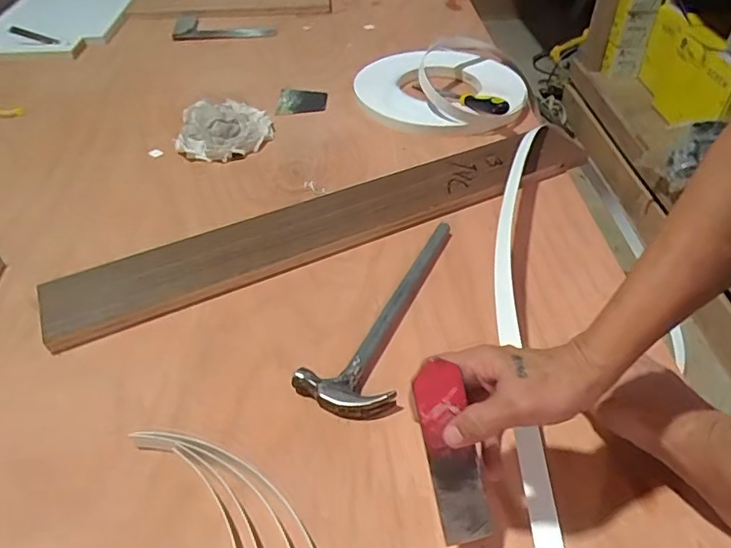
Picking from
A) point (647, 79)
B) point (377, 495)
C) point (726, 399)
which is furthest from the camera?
point (647, 79)

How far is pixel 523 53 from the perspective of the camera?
2065mm

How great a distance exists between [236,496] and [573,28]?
2.30 m

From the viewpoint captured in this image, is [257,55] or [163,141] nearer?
[163,141]

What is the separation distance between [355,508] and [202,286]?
31.1cm

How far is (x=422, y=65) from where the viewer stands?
1.02 meters

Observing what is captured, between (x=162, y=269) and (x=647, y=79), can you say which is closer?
(x=162, y=269)

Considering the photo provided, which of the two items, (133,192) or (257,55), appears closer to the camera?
(133,192)

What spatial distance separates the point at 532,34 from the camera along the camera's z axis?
206.7 cm

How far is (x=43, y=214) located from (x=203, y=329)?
0.28m

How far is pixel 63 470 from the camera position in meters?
0.49

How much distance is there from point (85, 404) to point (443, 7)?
3.961ft

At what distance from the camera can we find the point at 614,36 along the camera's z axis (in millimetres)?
1457

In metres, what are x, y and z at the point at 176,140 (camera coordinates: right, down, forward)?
(-0.304, -0.216, 0.849)

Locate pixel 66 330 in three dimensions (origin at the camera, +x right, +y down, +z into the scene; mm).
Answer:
(-327, 62, 577)

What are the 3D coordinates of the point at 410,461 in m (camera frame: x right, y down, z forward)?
(0.043, 0.176, 0.495)

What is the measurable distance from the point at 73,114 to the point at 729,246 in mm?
1052

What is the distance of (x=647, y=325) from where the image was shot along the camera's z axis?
372mm

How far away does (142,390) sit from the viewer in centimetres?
54.7

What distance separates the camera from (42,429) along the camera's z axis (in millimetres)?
513

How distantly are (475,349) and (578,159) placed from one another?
1.741ft

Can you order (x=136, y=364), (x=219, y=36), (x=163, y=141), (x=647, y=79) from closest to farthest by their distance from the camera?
(x=136, y=364) < (x=163, y=141) < (x=219, y=36) < (x=647, y=79)

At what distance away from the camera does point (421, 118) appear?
92.5 cm
